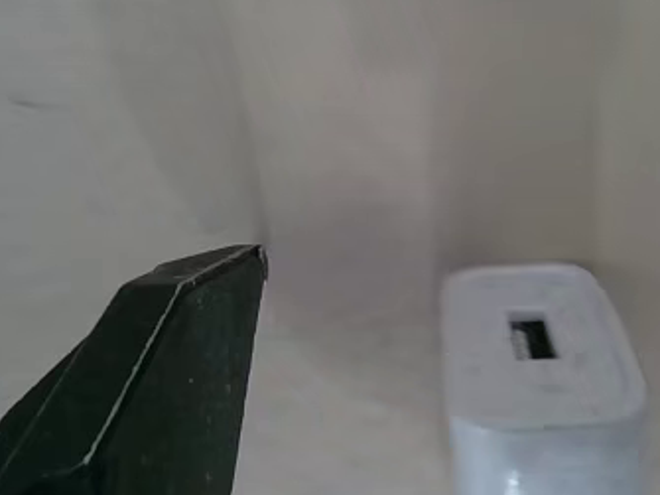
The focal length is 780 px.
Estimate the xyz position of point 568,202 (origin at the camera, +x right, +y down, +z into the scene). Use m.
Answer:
(0.034, -0.006, 0.107)

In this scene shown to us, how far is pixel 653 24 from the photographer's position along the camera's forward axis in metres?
0.097

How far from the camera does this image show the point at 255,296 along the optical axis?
109 mm

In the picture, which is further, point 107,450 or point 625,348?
point 625,348

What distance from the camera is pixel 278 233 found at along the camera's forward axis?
0.369 feet

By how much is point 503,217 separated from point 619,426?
35 mm

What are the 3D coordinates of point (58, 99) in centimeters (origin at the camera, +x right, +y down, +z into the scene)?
(-3.5, -2.0, 10.7)

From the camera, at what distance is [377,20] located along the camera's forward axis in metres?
0.099

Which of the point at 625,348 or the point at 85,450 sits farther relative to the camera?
the point at 625,348

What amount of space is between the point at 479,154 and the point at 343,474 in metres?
0.056

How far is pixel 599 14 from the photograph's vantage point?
97mm

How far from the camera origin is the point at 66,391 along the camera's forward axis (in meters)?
0.070

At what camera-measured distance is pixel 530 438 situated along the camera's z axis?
0.086 meters

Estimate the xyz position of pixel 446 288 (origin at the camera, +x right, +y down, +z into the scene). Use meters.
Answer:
(0.017, 0.006, 0.110)

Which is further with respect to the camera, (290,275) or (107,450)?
(290,275)

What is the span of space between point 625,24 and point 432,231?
0.039 meters

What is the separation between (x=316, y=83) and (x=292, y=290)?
3.1cm

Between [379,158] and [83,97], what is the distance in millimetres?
39

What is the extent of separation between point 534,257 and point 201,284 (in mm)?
51

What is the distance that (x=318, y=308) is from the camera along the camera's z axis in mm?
117

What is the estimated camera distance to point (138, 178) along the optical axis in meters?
0.111
